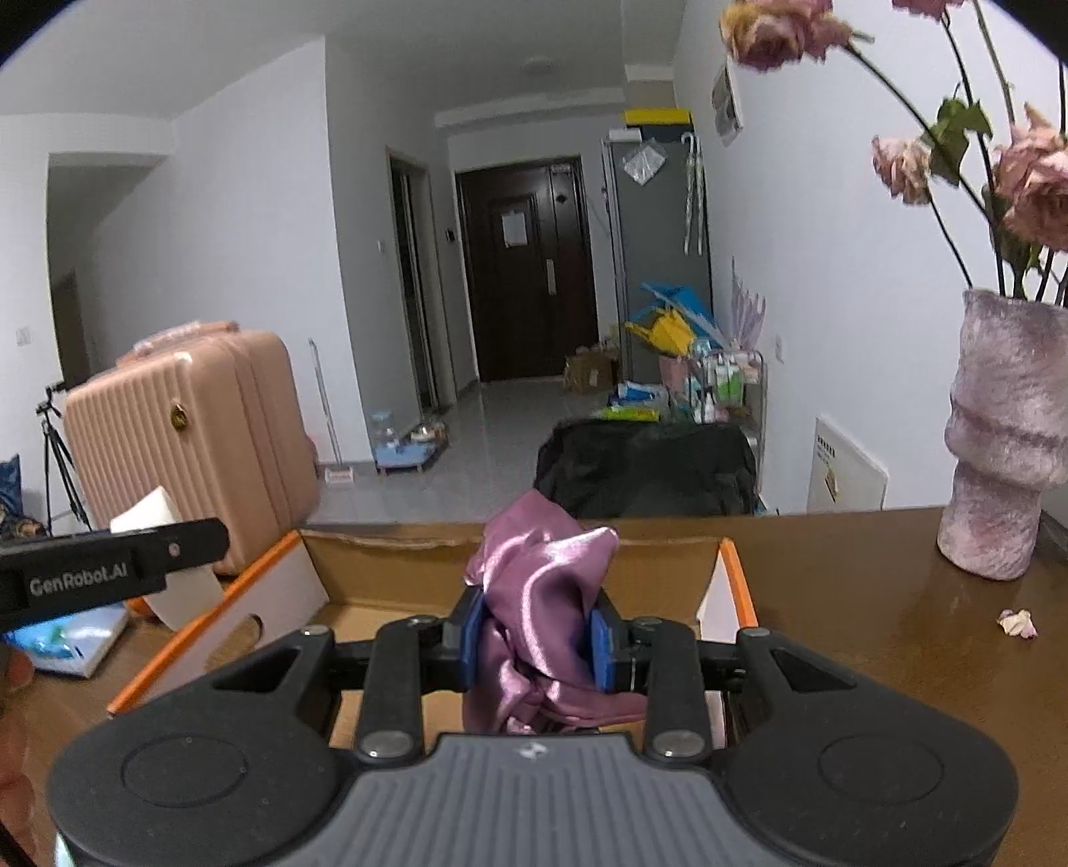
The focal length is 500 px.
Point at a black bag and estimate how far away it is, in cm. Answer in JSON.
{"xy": [647, 468], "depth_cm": 110.2}
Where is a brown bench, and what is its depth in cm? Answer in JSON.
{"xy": [868, 613], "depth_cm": 30.3}
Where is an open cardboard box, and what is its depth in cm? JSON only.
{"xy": [374, 572], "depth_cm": 37.0}
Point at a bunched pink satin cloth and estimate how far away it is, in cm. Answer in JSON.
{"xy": [534, 601], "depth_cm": 11.6}
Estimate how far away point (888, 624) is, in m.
0.28
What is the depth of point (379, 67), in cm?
239.9
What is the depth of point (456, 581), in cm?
35.7
